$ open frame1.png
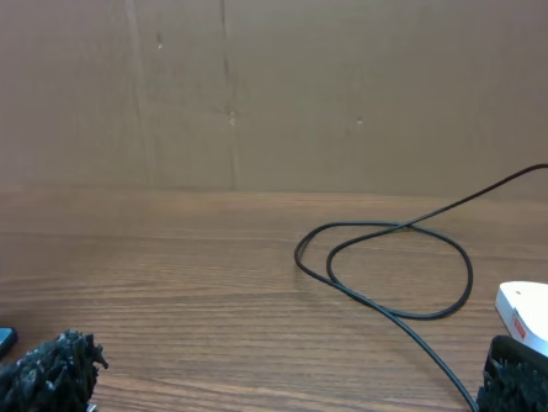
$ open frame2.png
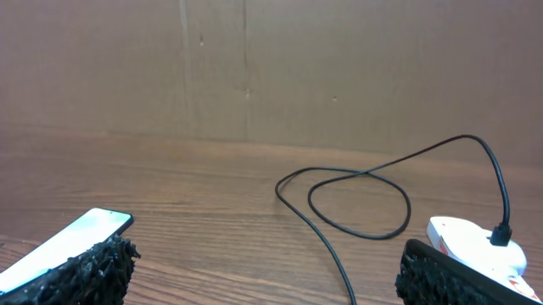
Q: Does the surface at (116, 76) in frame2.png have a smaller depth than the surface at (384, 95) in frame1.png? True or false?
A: false
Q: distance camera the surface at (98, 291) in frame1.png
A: 0.424 m
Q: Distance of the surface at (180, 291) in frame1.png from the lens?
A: 0.417 m
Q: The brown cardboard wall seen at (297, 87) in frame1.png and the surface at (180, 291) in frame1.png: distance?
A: 0.330 m
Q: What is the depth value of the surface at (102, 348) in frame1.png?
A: 0.350 m
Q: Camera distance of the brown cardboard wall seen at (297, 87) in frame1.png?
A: 0.575 m
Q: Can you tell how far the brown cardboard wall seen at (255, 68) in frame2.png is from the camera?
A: 0.588 m
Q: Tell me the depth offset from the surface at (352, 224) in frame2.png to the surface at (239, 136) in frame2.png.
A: 0.268 m
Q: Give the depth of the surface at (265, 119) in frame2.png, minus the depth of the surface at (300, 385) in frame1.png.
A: 0.324 m
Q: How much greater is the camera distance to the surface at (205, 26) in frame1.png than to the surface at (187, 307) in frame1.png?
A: 0.170 m
